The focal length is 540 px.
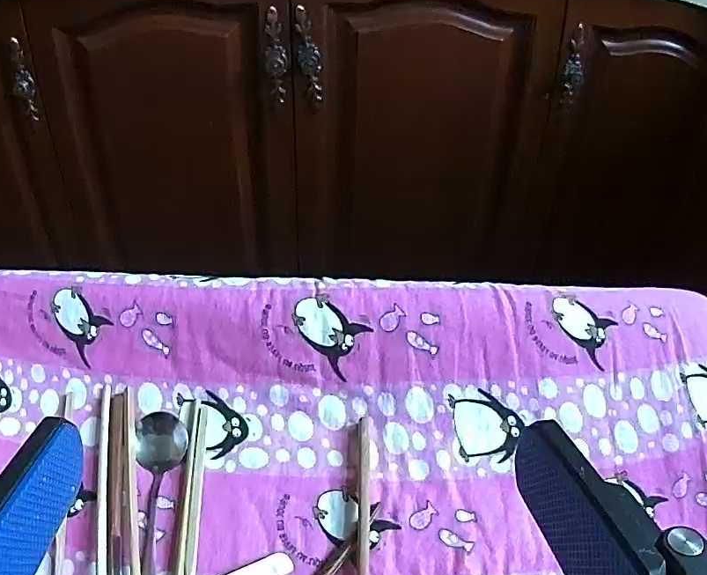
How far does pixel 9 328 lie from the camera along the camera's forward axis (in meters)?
0.372

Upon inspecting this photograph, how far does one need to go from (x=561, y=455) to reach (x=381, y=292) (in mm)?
297

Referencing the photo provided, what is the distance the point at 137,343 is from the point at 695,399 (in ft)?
1.400

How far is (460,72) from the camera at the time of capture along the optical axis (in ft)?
2.402

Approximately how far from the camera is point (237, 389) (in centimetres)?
37.4

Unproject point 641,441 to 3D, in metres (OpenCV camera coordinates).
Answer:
(0.210, 0.110, 0.342)

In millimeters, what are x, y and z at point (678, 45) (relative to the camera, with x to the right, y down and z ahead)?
(533, -377, 696)

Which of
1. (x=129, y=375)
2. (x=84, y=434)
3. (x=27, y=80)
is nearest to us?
(x=84, y=434)

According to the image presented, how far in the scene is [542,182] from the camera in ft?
2.817

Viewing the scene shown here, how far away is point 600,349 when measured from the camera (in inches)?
14.86

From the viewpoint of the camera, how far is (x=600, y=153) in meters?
0.824

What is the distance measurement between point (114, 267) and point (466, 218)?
633 mm

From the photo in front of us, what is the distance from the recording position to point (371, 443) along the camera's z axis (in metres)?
0.353

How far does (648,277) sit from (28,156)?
1.190 meters

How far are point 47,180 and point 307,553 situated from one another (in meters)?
0.775

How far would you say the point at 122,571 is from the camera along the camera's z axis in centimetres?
27.2

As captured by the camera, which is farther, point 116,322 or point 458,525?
point 116,322

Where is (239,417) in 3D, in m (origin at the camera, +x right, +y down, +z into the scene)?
(-0.077, 0.090, 0.362)

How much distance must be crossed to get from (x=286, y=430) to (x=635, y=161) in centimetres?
78.2

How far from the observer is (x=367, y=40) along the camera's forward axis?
2.277 ft

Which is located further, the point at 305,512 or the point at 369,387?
the point at 369,387

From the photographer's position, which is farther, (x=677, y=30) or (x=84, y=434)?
(x=677, y=30)

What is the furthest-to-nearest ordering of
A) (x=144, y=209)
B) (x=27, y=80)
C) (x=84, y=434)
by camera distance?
1. (x=144, y=209)
2. (x=27, y=80)
3. (x=84, y=434)
